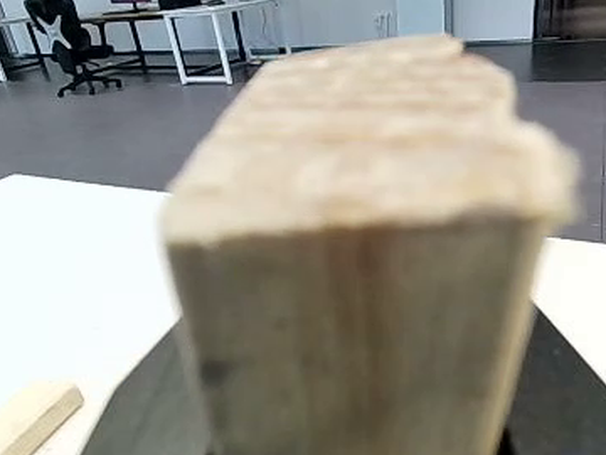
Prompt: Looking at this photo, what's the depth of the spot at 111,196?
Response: 64.6 centimetres

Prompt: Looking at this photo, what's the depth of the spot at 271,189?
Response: 5.1 centimetres

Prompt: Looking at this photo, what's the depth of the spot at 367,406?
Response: 5.4 centimetres

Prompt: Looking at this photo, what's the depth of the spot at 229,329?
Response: 5.3 centimetres

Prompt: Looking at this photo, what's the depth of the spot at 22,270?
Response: 52.5 centimetres

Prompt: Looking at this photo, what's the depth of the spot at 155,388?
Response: 7.0 centimetres

